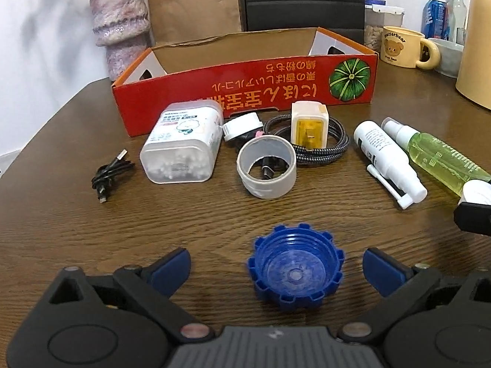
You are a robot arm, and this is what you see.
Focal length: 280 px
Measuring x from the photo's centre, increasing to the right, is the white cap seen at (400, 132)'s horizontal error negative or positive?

positive

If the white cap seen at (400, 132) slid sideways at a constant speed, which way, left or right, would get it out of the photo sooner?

right

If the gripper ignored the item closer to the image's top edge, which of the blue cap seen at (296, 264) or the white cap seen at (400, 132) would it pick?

the blue cap

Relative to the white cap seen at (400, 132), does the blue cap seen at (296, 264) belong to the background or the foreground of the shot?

the foreground

